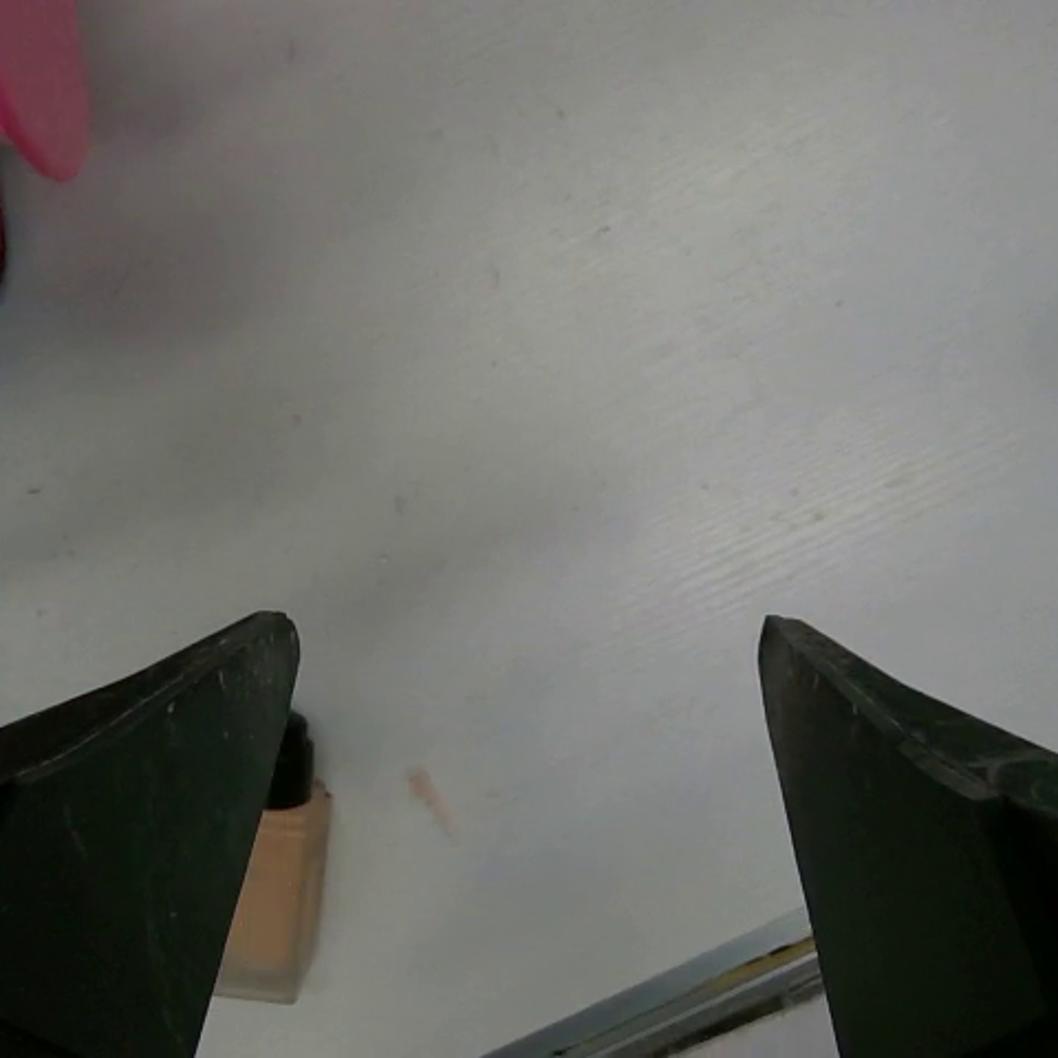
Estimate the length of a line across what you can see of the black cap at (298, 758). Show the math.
Real size ≈ 3.0 cm
Edges: (286, 807), (308, 721)
Apparent size = √((308 - 286)² + (807 - 721)²) = 89 px
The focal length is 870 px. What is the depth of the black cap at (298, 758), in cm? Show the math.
Distance from the camera = focal length × real size / apparent size = 870 × 3.0 / 89 = 29.3 cm
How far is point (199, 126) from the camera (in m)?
0.276
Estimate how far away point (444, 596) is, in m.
0.302
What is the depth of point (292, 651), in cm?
15.2
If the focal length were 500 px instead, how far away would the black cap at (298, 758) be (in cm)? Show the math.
Distance from the camera = focal length × real size / apparent size = 500 × 3.0 / 89 = 16.9 cm
